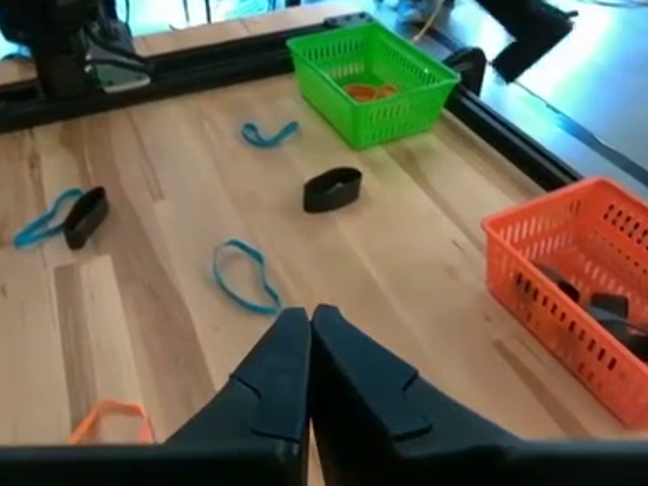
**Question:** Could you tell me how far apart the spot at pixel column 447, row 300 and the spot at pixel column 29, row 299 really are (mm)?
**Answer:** Straight line: 301mm.

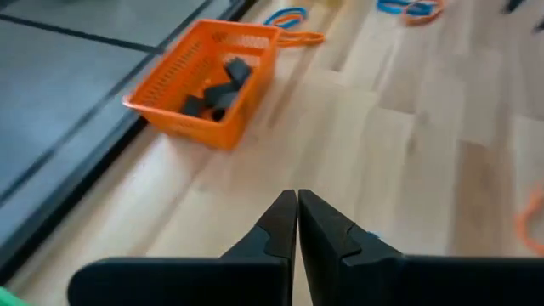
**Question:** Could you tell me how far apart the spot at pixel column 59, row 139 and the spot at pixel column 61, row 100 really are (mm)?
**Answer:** Straight line: 360mm.

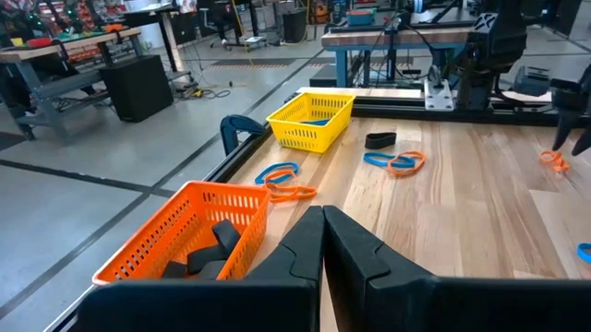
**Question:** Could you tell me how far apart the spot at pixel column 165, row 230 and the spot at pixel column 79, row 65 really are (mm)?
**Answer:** Straight line: 3829mm.

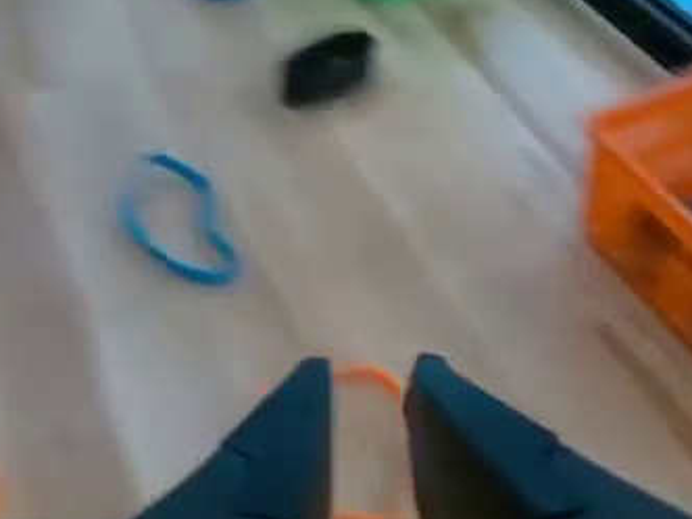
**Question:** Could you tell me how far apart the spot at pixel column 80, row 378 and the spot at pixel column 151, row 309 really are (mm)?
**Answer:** Straight line: 37mm.

